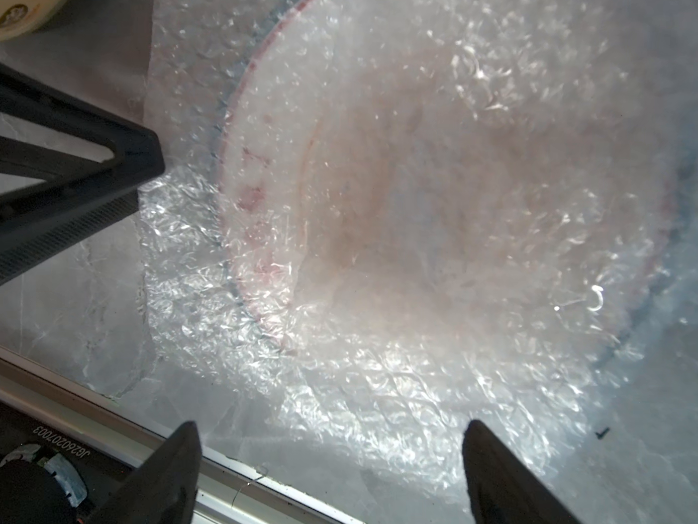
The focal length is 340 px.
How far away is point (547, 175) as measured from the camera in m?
0.144

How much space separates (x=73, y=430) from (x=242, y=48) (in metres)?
0.265

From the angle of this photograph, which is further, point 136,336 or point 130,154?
point 136,336

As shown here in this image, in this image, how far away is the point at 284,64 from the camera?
0.144m

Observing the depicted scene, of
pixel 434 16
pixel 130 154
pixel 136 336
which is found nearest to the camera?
pixel 130 154

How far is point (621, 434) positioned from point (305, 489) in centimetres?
16.8

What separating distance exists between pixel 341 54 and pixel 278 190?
0.062m

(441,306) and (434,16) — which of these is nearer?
(434,16)

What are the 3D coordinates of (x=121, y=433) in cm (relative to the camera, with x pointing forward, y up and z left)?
(22.8, -11.0, 15.7)

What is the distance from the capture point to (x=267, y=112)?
15.1cm

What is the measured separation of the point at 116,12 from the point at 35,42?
5.6cm

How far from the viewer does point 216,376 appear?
0.199 meters

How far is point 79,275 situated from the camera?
0.203 m

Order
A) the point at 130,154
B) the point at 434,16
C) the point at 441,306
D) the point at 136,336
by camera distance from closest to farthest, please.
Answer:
1. the point at 130,154
2. the point at 434,16
3. the point at 441,306
4. the point at 136,336

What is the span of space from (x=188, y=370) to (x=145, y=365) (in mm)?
31

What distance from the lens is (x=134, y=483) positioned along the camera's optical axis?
71 millimetres

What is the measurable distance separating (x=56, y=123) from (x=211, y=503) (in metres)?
0.227

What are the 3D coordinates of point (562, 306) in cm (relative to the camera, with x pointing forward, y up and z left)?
(15.5, -1.8, -9.4)

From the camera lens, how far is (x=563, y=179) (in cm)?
14.3

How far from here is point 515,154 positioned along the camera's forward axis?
143 millimetres

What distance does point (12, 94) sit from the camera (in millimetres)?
88

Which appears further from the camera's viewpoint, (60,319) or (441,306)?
(60,319)

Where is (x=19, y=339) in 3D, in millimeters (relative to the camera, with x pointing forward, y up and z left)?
(225, -50, 229)
